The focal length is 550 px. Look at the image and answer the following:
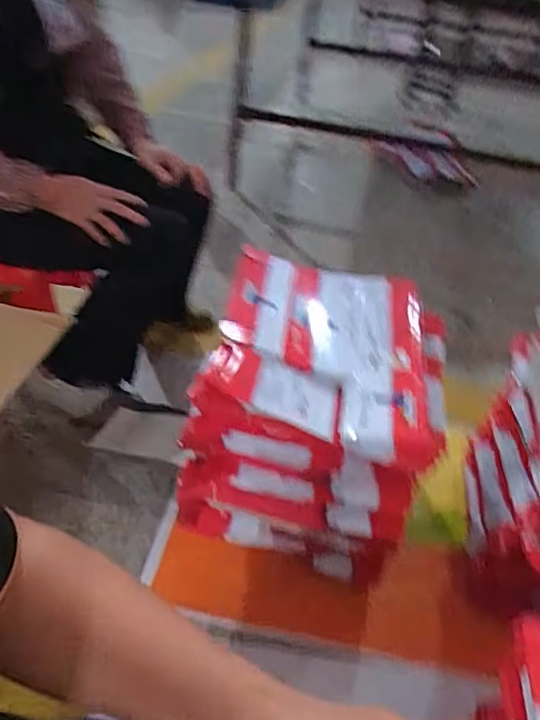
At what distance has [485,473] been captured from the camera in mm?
1019

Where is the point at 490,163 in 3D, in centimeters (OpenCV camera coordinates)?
(83.9, -74.9, 209.2)

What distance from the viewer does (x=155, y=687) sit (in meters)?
0.313

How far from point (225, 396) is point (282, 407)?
76 millimetres

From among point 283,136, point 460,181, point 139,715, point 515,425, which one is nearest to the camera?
point 139,715

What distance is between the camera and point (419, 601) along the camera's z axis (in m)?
0.926

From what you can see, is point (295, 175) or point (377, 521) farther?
point (295, 175)

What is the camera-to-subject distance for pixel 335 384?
78.6 cm

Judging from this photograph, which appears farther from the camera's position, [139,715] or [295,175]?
[295,175]

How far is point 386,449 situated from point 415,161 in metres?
1.644

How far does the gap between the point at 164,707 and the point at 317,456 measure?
0.469m

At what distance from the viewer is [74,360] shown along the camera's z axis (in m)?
1.376

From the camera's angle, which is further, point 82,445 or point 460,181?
point 460,181

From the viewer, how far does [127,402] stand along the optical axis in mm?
1044

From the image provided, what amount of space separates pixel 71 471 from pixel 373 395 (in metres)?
0.613

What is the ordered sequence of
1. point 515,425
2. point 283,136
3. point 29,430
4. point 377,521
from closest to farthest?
point 377,521 → point 515,425 → point 29,430 → point 283,136

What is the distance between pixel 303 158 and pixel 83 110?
128.3 cm

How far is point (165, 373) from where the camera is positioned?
4.484 ft

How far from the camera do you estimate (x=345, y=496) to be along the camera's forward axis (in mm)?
780

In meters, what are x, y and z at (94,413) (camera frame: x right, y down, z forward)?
(-0.340, 0.103, 1.064)

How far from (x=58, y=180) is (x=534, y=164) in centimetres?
193.6

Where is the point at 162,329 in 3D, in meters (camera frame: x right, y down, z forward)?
(-0.261, -0.074, 1.331)

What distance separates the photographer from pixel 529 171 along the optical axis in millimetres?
2122
